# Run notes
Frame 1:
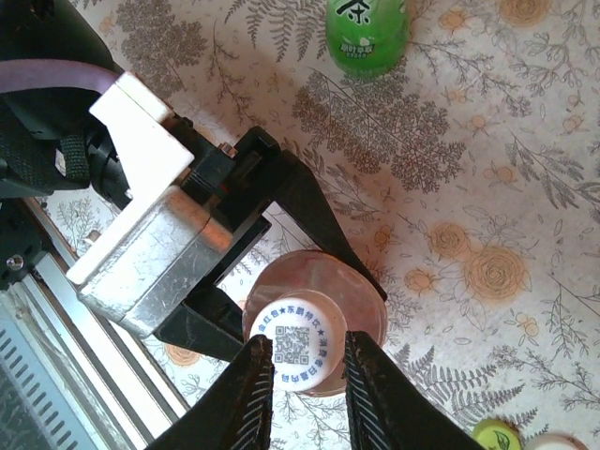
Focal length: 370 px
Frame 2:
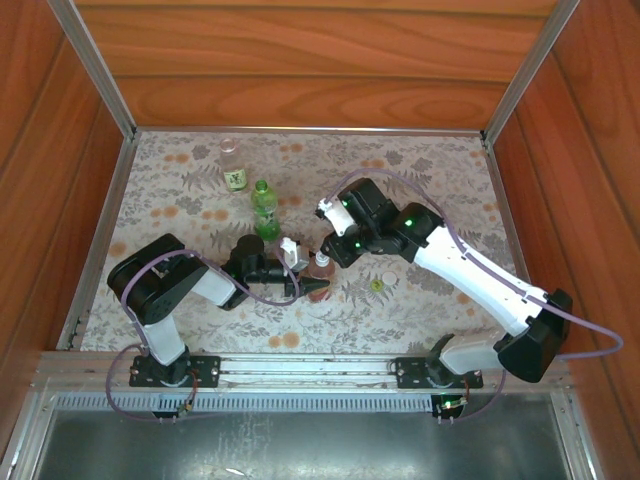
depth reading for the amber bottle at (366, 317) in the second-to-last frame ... 0.155 metres
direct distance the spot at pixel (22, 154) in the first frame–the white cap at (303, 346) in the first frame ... 0.135 metres
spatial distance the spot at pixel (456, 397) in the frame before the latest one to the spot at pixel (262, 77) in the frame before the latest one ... 0.315 metres
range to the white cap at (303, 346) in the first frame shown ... 0.111 metres
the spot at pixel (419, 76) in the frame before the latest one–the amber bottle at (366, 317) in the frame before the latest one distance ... 0.236 metres
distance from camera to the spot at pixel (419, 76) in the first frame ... 0.306 metres
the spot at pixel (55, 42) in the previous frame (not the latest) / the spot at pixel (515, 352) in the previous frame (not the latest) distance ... 0.323 metres
